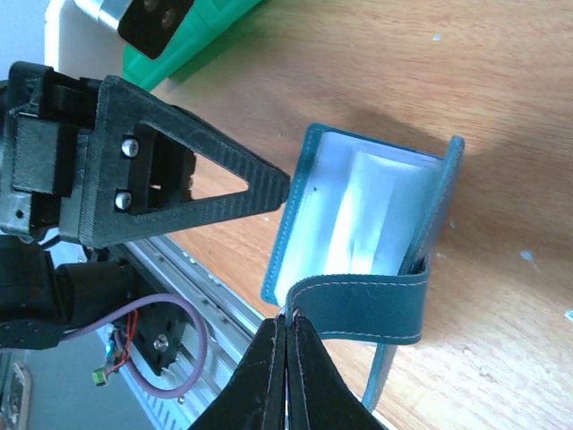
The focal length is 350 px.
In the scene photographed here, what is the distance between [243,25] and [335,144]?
0.560ft

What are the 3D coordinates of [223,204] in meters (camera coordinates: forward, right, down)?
(0.147, -0.025, -0.003)

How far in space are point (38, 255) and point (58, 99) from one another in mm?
220

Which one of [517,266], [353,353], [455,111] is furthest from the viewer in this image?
[353,353]

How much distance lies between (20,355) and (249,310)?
0.577 m

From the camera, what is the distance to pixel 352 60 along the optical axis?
0.218 metres

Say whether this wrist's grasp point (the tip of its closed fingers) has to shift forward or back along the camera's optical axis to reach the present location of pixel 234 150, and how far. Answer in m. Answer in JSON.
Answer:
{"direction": "forward", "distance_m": 0.049}

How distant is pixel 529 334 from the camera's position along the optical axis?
0.152 meters

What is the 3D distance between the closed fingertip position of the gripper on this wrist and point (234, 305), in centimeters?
20.2

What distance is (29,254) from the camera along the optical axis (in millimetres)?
288

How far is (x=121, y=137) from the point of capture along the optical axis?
0.133 metres

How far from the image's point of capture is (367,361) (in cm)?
20.1

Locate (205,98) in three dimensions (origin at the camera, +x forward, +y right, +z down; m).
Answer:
(0.314, -0.070, -0.101)

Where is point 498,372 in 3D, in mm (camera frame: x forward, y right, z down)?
(159, 98, 73)

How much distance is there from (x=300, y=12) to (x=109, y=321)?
0.309 m

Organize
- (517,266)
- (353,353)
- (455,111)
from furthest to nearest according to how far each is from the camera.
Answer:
1. (353,353)
2. (455,111)
3. (517,266)

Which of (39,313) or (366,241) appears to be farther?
(39,313)

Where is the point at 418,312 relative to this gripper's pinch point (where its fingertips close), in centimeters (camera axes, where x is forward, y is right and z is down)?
(3.4, 4.9, 0.3)

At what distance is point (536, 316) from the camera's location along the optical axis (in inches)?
5.95

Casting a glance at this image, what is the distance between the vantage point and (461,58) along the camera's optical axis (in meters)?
0.176

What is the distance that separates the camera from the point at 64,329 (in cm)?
29.8

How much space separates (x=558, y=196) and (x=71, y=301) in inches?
13.79

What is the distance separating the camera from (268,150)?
26.1 cm

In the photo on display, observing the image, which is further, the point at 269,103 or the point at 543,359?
the point at 269,103

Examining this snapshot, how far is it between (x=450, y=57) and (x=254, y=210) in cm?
12.9

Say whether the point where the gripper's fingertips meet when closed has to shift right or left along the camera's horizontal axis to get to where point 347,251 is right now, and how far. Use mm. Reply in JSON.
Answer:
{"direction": "right", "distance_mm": 30}
